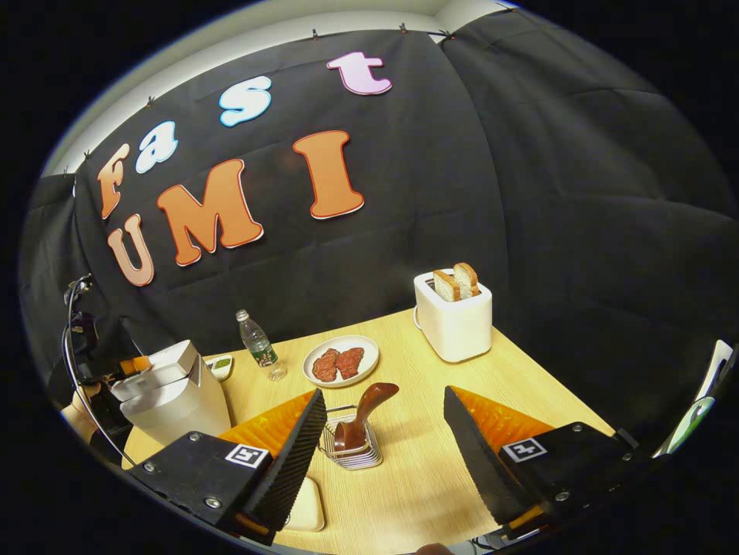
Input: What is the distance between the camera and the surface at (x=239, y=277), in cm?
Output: 72.5
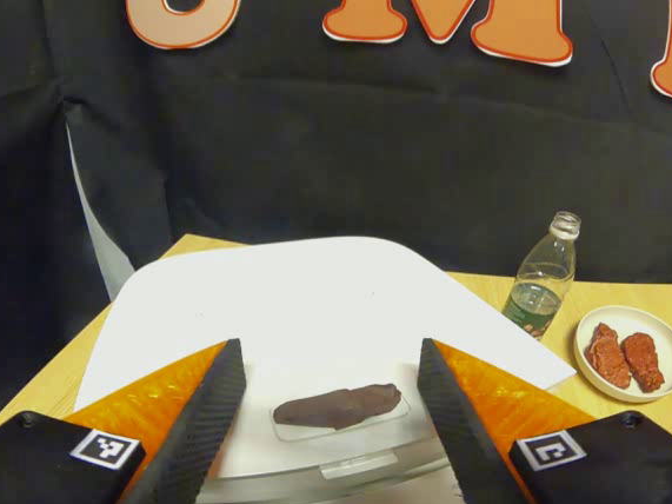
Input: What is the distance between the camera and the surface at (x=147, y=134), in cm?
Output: 73.0
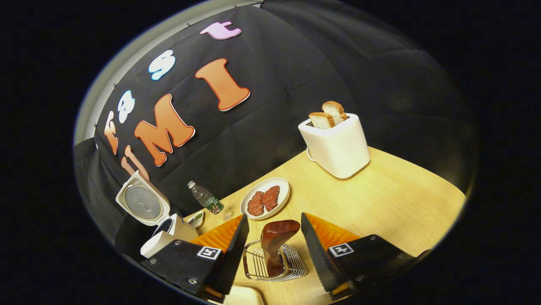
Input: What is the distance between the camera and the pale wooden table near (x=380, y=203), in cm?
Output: 19.6
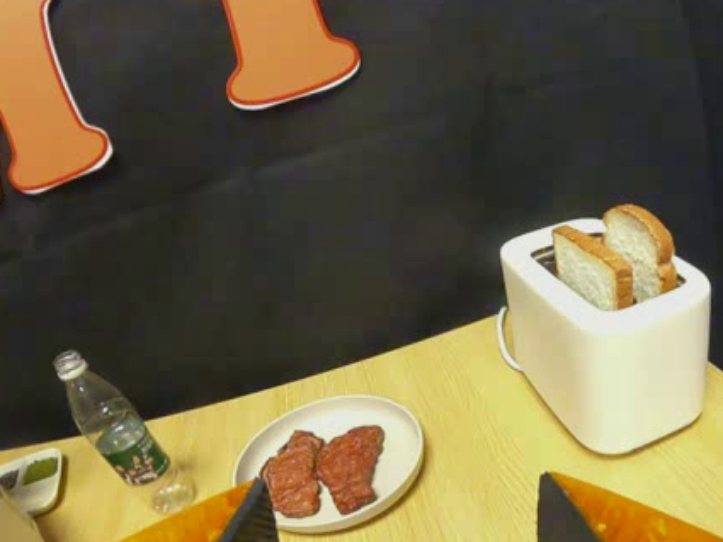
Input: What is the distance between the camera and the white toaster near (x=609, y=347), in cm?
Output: 35.9
